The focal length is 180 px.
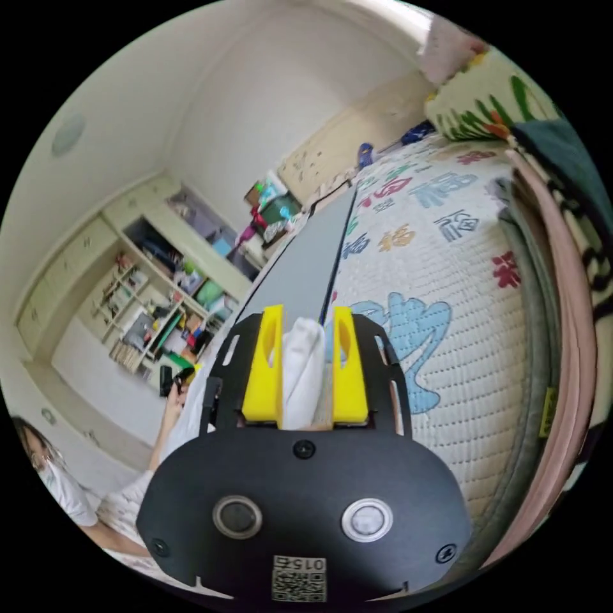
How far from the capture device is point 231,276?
11.801 ft

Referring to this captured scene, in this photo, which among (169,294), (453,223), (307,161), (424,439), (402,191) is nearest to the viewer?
(424,439)

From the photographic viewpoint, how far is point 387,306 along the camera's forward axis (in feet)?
0.900

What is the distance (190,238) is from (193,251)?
1.057 feet

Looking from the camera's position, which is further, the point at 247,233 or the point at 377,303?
the point at 247,233

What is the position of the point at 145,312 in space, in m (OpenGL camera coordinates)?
(-3.142, -0.048, -2.699)

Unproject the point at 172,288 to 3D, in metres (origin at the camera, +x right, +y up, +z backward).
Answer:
(-2.504, 0.406, -2.818)

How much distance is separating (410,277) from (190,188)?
4621 millimetres

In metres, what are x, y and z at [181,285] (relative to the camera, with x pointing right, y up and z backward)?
(-2.407, 0.479, -2.971)

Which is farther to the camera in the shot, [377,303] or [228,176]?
[228,176]

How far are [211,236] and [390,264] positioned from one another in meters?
4.318

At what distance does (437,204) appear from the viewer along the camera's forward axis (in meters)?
0.324

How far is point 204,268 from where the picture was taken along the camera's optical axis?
3.203 m

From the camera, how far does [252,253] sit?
3101mm

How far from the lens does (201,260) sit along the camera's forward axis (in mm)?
3187

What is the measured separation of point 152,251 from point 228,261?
1668 millimetres

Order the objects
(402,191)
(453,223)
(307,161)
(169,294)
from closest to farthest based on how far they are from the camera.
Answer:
(453,223) < (402,191) < (307,161) < (169,294)

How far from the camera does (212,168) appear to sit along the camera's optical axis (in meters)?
2.583

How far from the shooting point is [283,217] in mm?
2457

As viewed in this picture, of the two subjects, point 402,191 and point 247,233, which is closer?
point 402,191

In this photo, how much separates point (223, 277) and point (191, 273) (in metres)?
0.653

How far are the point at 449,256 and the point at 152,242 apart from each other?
428.4cm

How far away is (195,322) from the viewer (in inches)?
119.53
